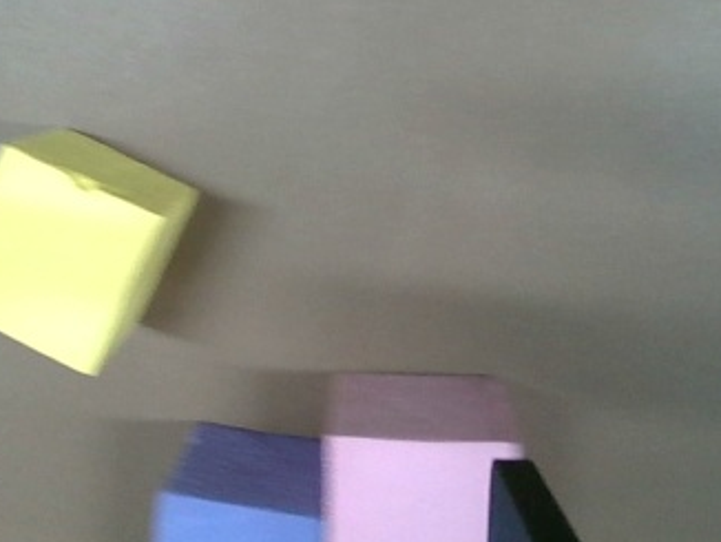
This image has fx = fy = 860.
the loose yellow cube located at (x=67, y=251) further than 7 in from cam Yep
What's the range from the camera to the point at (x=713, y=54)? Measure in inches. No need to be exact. The point at (x=713, y=54) sits about 13 in away.
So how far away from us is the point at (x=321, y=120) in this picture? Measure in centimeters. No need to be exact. The depth is 33 cm.
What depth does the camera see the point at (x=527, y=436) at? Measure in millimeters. The camera is 362 mm from the point at (x=527, y=436).
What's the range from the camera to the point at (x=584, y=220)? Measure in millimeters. The point at (x=584, y=220) sits about 337 mm away.
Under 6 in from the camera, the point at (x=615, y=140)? Nope
